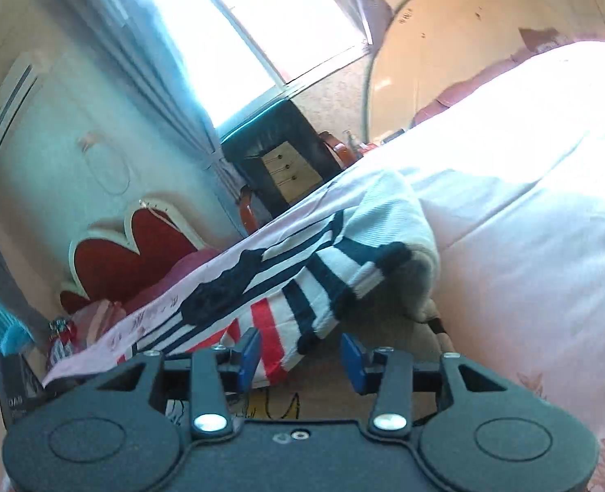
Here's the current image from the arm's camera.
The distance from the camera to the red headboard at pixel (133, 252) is 1.78 m.
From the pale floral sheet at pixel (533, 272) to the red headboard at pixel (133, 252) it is 2.05 m.
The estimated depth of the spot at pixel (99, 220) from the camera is 1.73 m.
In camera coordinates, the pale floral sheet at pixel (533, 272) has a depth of 0.15 m.
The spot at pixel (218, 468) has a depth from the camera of 0.04 m.
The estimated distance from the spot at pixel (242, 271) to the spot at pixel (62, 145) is 1.99 m.
